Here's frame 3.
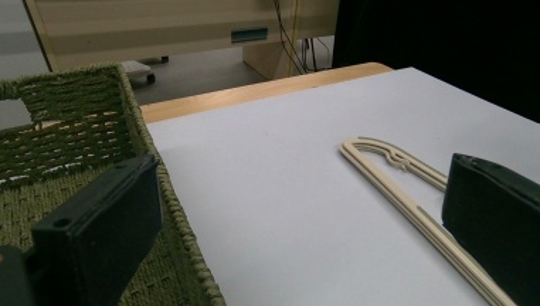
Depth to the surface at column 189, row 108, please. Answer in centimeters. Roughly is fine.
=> Close to 52 cm.
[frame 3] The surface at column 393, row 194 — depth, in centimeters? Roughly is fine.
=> Roughly 35 cm.
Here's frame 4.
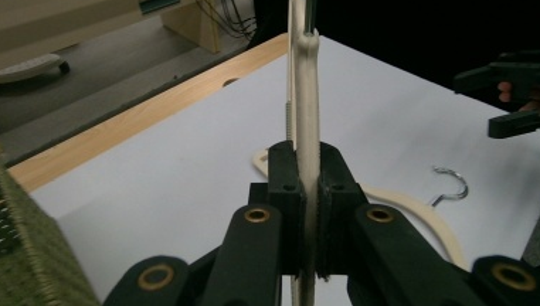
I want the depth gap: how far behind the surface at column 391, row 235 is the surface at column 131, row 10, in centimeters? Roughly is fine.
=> My estimate is 131 cm.
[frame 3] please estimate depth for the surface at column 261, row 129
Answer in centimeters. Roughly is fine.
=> Looks like 45 cm.
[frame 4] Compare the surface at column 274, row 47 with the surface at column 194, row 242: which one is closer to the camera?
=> The surface at column 194, row 242, I think.
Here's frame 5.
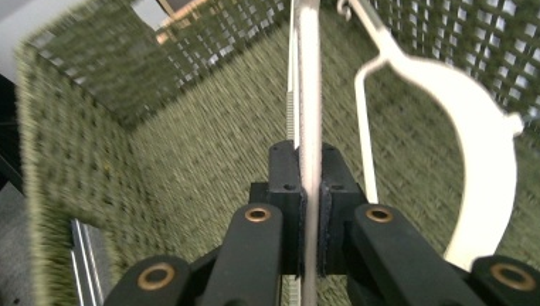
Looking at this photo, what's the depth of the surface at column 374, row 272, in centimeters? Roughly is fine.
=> About 6 cm.
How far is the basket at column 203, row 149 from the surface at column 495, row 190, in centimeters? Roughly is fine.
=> About 22 cm apart.
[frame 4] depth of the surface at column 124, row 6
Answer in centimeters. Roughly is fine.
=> Approximately 134 cm.
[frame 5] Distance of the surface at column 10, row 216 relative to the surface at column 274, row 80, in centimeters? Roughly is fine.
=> approx 136 cm
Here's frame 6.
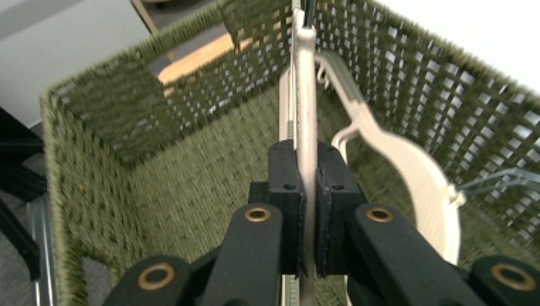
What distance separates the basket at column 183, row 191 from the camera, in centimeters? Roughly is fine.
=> Looks like 31 cm.
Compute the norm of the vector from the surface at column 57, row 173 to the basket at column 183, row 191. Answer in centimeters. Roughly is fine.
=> Just about 13 cm.
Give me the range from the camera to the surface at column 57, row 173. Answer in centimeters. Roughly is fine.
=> It's about 20 cm away.
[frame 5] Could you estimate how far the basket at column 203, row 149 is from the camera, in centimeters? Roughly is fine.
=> It's 28 cm away.
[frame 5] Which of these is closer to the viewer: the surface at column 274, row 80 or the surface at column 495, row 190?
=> Should be the surface at column 495, row 190.
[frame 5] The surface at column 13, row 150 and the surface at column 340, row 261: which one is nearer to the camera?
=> The surface at column 340, row 261 is in front.
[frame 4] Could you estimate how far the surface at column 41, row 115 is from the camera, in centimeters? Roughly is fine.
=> About 145 cm.
